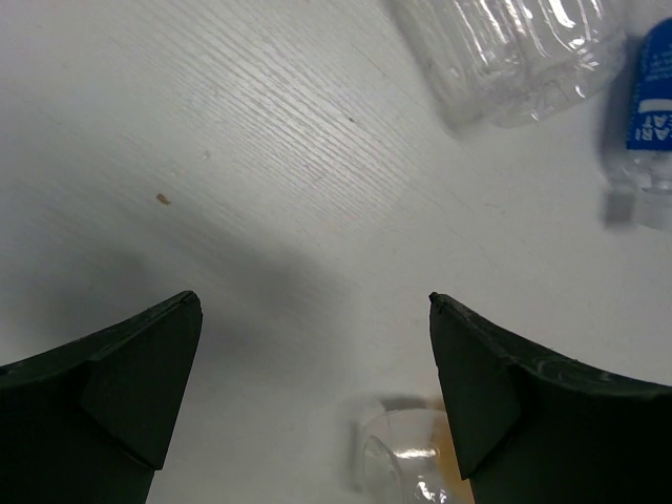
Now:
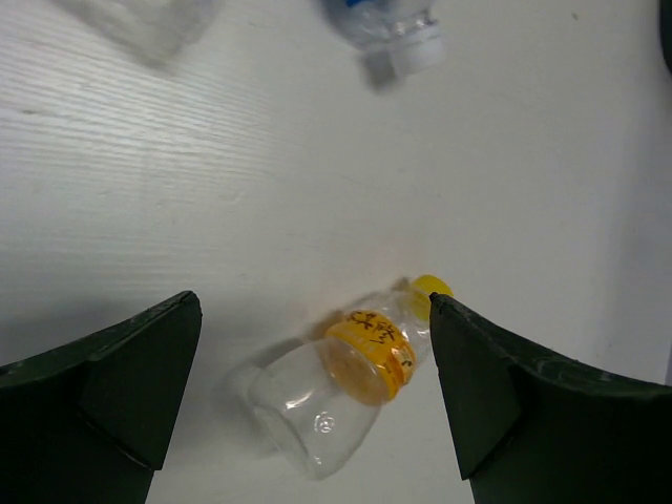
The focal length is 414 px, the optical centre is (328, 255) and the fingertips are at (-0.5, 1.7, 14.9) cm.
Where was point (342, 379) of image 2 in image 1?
[443, 460]
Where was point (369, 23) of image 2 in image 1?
[632, 166]
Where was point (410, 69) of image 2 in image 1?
[656, 225]
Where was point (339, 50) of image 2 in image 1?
[593, 178]
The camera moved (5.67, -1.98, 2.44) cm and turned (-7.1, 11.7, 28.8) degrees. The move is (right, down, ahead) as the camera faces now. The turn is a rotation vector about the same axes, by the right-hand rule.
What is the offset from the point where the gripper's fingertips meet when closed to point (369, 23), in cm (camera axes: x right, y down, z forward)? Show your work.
Match in image 1: (632, 166)
Lens distortion: small
With the camera's turn undone = (632, 166) rotated by (7.1, -11.7, -28.8) degrees = (448, 14)
Parallax in x = 448 - 369 = 79 px
Pixels from centre = 448 - 328 = 120 px
Depth = (focal length * move right - pixels from centre * move ahead) / parallax = (414 * 5.67 - 120 * 2.44) / 79 = (2347.38 - 292.8) / 79 = 2054.58 / 79 = 26.0 cm
Right of the camera: about 2.6 cm
Down from the camera: about -14.7 cm
Offset = (right, down, depth) - fingertips = (2.6, -14.7, 26.0) - (-0.5, 1.7, 14.9) = (3.1, -16.4, 11.1) cm
Would closing now pinch that exact spot? no
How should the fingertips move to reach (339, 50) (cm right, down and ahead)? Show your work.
Match in image 1: (593, 178)
Lens distortion: small
With the camera's turn undone = (593, 178) rotated by (7.1, -11.7, -28.8) degrees = (422, 40)
Parallax in x = 422 - 339 = 83 px
Pixels from centre = 422 - 328 = 94 px
Depth = (focal length * move right - pixels from centre * move ahead) / parallax = (414 * 5.67 - 94 * 2.44) / 83 = (2347.38 - 229.36) / 83 = 2118.02 / 83 = 25.5 cm
Right of the camera: about 0.7 cm
Down from the camera: about -12.8 cm
Offset = (right, down, depth) - fingertips = (0.7, -12.8, 25.5) - (-0.5, 1.7, 14.9) = (1.2, -14.5, 10.6) cm
Would closing now pinch that exact spot? no
